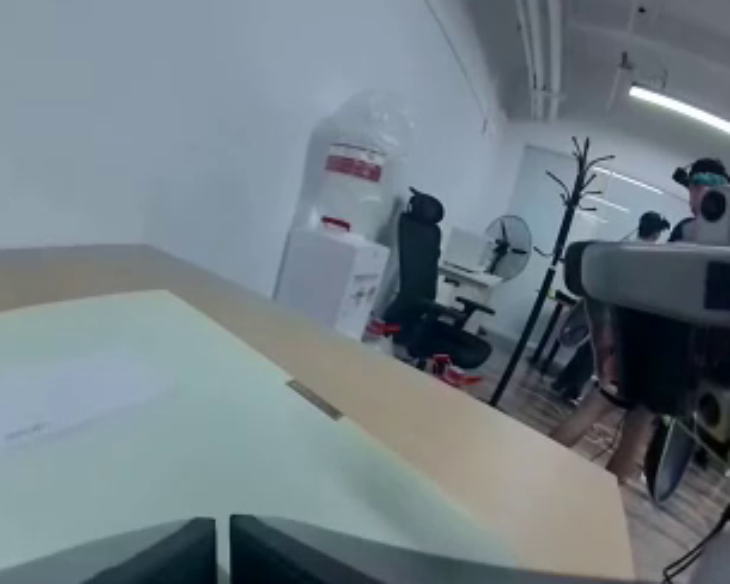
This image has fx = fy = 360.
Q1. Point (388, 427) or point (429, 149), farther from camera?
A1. point (429, 149)

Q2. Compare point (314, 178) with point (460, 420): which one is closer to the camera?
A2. point (460, 420)

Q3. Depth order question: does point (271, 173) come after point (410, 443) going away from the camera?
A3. Yes.

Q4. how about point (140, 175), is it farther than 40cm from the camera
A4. Yes.

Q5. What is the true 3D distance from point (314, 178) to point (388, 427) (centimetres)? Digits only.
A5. 111.6

